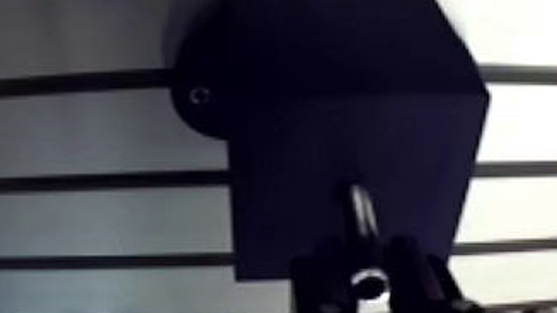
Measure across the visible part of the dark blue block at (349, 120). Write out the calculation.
True size ≈ 7.6 cm
Opposite edges: (223, 139), (488, 101)
Size in pixels = √((488 - 223)² + (139 - 101)²) = 268 px
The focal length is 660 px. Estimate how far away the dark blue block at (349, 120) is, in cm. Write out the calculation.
Distance = focal length × true size / size in pixels = 660 × 7.6 / 268 = 18.7 cm
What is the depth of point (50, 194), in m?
0.285
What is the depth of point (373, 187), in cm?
19.3
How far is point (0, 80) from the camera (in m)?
0.251
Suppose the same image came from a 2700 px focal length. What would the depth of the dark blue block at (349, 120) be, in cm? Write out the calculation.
Distance = focal length × true size / size in pixels = 2700 × 7.6 / 268 = 76.6 cm
